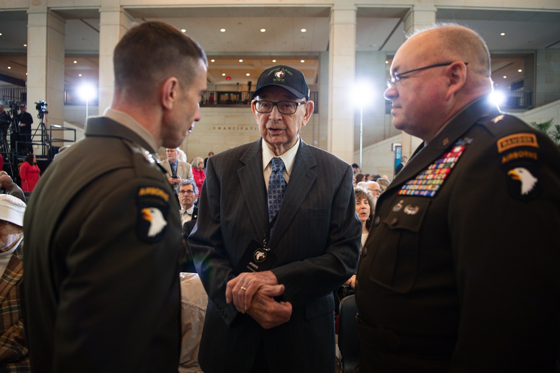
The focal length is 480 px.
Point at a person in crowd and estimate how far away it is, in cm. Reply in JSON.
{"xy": [364, 218], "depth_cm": 260.5}
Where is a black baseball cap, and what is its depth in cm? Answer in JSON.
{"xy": [283, 80], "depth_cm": 138.3}
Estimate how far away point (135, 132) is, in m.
0.92
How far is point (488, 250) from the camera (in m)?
0.87
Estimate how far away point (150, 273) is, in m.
0.83
